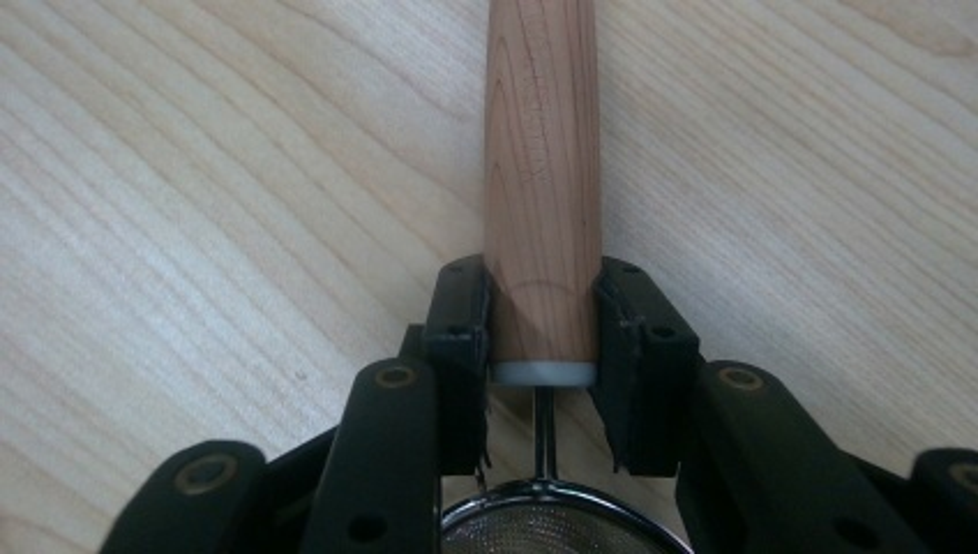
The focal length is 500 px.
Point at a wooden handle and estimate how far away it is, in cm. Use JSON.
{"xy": [540, 86], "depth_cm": 8.8}
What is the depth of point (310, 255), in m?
0.113
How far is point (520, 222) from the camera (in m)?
0.087
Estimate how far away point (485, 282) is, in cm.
8.8
